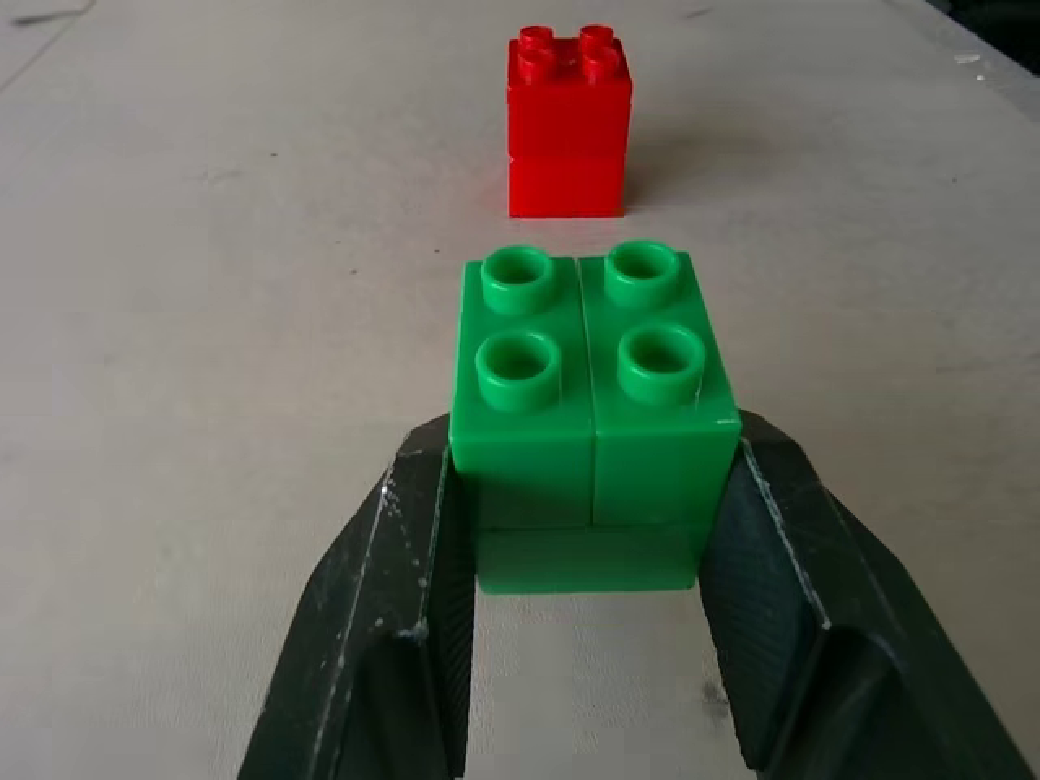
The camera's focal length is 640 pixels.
Considering only the image's vertical axis, the way the green cube near column 587, row 400 lies from the red cube near column 566, row 119 is down.
Pushing the green cube near column 587, row 400 to the red cube near column 566, row 119 moves it, in depth from the camera, farther
